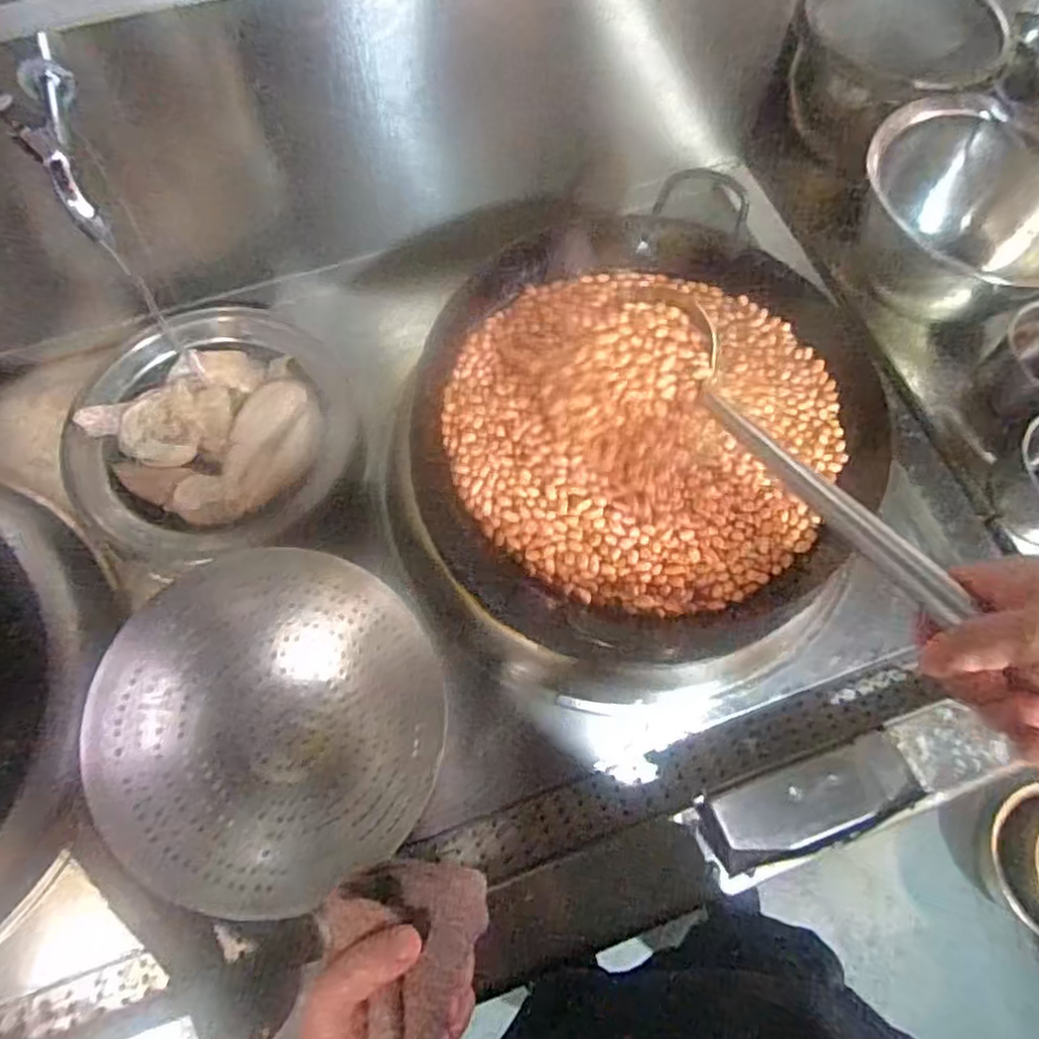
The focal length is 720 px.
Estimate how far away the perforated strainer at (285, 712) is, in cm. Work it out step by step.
Edges: (262, 548), (262, 922)
Real span ~ 34.2 cm
Span in pixels = 922 - 548 = 374 px
Depth = focal length * real span / span in pixels = 720 * 34.2 / 374 = 65.8 cm
